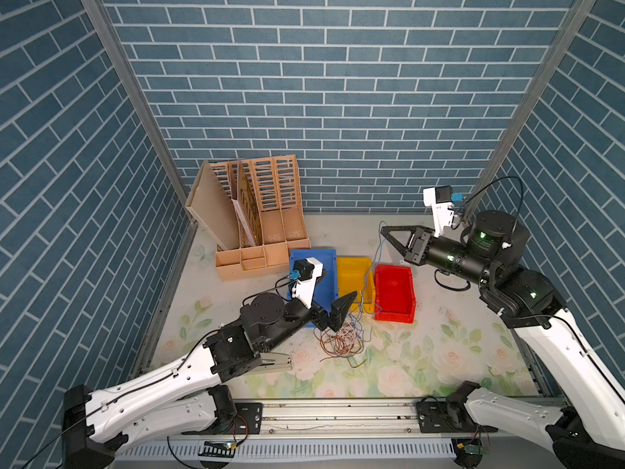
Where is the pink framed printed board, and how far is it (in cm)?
(243, 206), 90.4 cm
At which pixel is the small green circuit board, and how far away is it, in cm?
(474, 449), 71.8 cm
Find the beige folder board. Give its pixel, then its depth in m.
(208, 199), 0.990 m
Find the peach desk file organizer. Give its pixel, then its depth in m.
(259, 199), 1.161 m
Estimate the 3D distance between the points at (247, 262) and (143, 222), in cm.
35.0
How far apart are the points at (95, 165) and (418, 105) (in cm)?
92.8
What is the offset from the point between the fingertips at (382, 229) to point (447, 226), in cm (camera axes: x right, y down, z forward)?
10.3, -0.4, -6.3
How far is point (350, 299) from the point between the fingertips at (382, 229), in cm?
15.7
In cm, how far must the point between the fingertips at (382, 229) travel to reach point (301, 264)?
18.0
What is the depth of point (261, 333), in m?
0.486
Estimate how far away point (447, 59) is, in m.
0.812
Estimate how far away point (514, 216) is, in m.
0.985
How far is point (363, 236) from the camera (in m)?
1.165
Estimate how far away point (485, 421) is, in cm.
60.7
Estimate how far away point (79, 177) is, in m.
0.677
